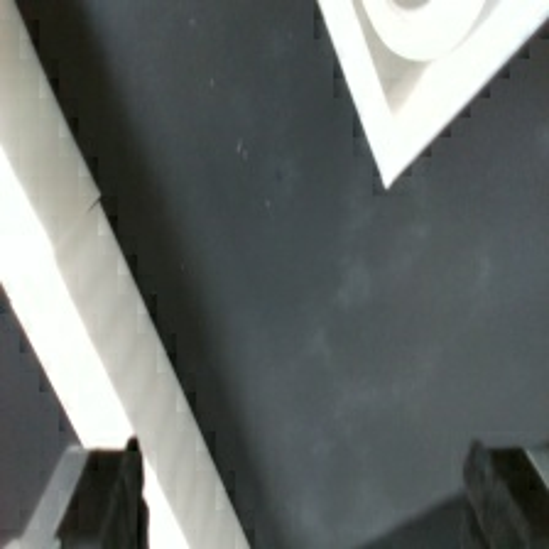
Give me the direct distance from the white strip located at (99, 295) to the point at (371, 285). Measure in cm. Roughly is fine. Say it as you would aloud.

Ten centimetres

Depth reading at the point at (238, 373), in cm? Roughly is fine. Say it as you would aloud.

Sixteen centimetres

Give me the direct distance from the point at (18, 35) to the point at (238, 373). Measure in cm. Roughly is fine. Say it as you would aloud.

Ten centimetres

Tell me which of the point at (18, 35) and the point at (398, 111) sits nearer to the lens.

The point at (398, 111)

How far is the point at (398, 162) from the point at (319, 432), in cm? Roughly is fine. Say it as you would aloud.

Eight centimetres

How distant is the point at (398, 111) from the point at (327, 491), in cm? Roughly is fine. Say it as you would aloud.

Ten centimetres

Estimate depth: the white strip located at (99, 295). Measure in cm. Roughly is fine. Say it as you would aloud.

Fourteen centimetres

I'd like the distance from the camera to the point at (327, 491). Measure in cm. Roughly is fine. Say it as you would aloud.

Sixteen centimetres

